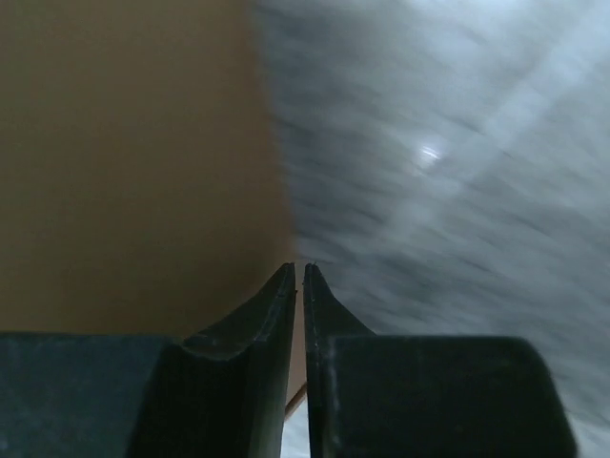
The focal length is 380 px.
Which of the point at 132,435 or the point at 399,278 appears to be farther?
the point at 399,278

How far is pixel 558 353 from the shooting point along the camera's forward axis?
11.7 cm

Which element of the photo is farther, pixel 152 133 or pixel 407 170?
pixel 407 170

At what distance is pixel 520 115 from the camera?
0.099 m

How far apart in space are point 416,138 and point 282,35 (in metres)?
0.060

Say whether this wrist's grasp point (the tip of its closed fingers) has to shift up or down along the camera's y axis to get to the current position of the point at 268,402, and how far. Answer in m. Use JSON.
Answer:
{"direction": "down", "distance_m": 0.025}

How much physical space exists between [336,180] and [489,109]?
0.187 ft

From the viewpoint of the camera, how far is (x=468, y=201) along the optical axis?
11.5cm

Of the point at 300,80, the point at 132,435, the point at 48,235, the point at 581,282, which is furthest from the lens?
the point at 300,80

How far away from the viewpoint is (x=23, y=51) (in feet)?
0.257

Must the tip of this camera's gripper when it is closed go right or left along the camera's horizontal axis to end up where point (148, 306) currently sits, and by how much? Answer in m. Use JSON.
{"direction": "left", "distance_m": 0.041}

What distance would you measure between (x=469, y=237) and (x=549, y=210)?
2.4 cm

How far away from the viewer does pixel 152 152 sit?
103 mm

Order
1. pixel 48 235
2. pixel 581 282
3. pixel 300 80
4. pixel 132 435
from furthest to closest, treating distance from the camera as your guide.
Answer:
pixel 300 80, pixel 581 282, pixel 48 235, pixel 132 435

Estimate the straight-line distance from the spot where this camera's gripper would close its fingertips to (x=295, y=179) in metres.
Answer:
0.038

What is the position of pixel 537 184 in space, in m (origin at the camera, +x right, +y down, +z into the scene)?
(0.062, -0.012, 0.103)

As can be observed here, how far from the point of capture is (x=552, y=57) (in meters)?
0.090

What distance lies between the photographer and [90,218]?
3.61 inches

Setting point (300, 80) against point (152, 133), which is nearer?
point (152, 133)

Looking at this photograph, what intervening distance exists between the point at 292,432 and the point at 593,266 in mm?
194

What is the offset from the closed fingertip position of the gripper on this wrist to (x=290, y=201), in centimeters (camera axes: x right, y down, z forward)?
(-0.4, -2.9, 0.9)

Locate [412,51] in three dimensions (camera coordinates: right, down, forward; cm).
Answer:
(2.9, -5.1, 10.8)

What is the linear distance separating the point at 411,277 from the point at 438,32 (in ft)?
0.262

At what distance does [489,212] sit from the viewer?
113 mm

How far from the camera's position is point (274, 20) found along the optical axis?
0.130 metres

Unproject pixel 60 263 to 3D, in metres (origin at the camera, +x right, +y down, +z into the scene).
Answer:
(-0.059, 0.009, 0.088)

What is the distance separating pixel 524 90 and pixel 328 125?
0.204ft
